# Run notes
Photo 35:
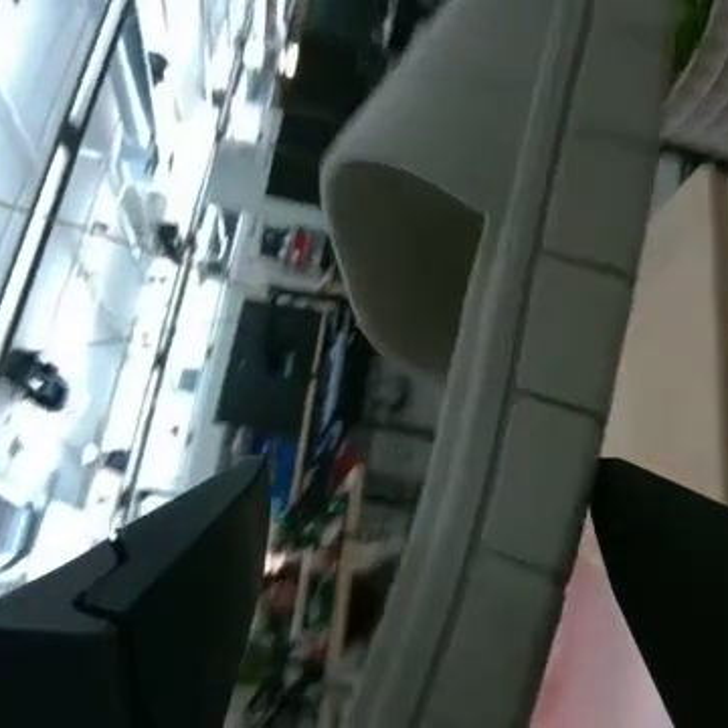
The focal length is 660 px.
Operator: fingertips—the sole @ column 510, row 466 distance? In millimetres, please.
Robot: I estimate 21 mm.
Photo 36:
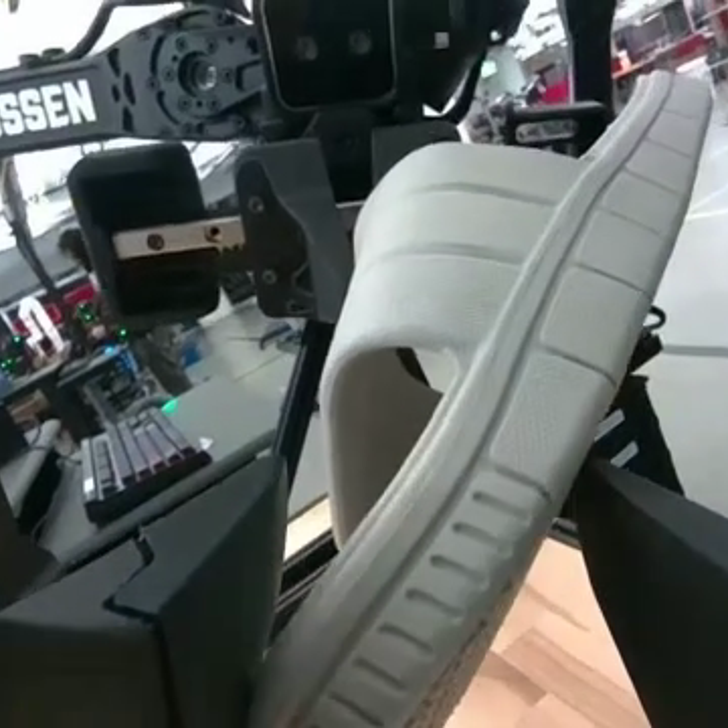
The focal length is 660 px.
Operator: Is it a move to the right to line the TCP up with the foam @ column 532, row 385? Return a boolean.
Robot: True
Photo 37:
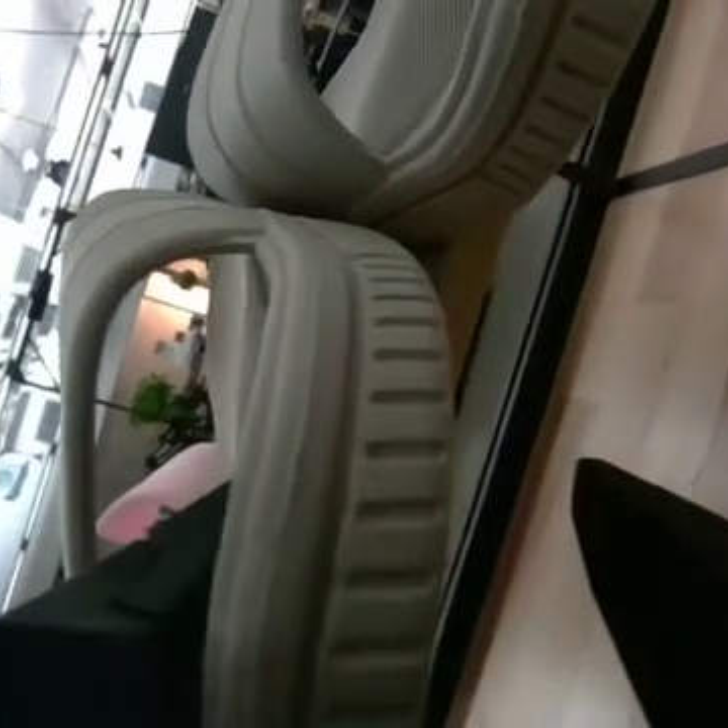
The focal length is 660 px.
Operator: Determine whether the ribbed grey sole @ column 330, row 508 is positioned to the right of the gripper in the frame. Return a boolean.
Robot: False
